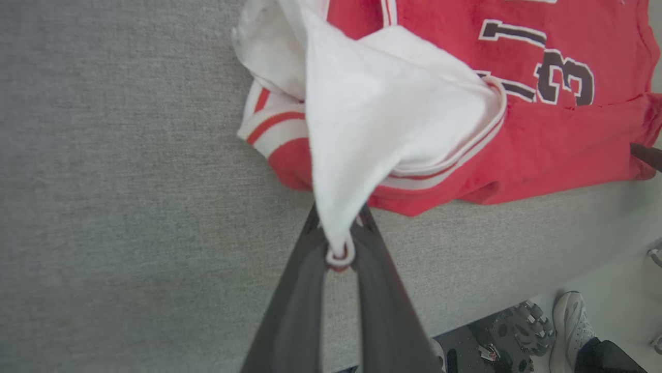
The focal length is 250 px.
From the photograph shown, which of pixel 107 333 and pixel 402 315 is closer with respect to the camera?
pixel 402 315

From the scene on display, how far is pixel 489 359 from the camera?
49.2cm

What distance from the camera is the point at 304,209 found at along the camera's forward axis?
0.433ft

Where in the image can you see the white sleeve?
[382, 114]

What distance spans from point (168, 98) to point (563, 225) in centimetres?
30.4

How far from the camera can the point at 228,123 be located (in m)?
0.117

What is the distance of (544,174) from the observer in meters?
0.181

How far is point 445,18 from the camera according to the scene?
0.496ft

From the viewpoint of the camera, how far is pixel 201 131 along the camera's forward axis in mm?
114

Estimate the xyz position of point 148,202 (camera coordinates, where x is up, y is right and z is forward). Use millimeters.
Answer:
(-11, -80, 108)

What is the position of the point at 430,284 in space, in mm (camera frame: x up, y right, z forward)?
(-72, 67, 168)

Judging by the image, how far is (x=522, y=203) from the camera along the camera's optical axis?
190mm

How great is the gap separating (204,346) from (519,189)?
22.1 cm

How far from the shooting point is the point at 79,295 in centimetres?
10.2

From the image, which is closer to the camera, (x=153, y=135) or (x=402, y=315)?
(x=402, y=315)

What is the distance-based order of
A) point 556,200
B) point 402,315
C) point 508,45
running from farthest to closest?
point 556,200 > point 508,45 > point 402,315

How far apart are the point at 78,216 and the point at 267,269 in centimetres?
8.4

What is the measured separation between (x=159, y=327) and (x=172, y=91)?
0.109m

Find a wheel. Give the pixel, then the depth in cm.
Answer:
[522, 324], 47.1 cm
